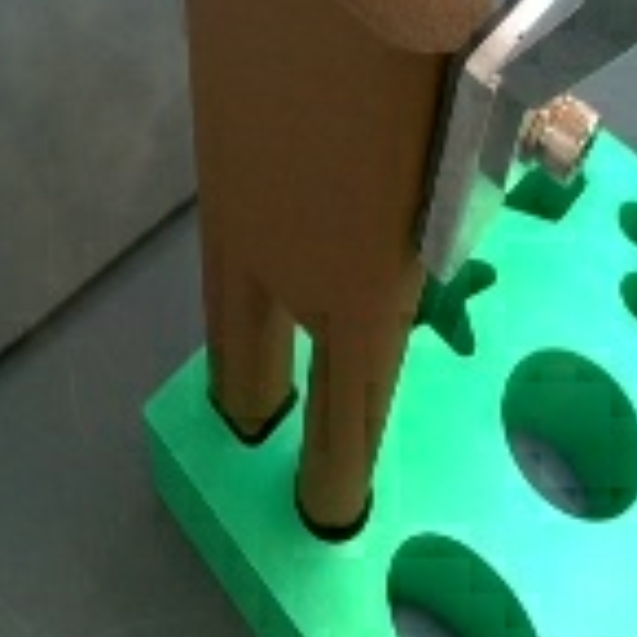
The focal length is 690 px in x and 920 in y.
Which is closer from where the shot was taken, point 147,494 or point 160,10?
point 147,494

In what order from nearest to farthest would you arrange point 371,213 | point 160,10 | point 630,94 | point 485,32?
1. point 485,32
2. point 371,213
3. point 160,10
4. point 630,94

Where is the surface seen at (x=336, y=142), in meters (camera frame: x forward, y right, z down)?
(0.132, 0.003, -0.026)

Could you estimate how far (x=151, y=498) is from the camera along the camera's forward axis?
0.284m

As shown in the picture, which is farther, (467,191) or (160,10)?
(160,10)

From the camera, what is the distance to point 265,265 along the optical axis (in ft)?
0.574

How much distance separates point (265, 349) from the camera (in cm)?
21.4

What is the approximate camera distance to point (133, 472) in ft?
0.946

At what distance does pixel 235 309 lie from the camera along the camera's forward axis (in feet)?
0.663

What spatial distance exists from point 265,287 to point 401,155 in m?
0.065

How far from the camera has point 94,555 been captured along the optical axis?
27.1 centimetres

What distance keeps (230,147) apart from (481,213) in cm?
6.2

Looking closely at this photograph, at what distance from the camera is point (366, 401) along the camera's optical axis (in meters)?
0.181

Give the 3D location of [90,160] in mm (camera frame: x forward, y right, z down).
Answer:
(316, -108, -56)

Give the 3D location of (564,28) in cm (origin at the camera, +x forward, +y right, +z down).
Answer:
(10.2, 3.7, -3.2)

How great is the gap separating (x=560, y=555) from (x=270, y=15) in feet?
0.572

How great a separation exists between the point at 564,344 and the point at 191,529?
0.508 feet

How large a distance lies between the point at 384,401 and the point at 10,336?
19.4 centimetres

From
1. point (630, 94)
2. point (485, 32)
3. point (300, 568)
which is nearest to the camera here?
point (485, 32)

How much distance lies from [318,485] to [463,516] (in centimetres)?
5.8

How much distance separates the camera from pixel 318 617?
8.69 inches

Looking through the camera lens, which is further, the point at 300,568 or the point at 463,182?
the point at 300,568

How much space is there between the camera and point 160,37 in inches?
13.06
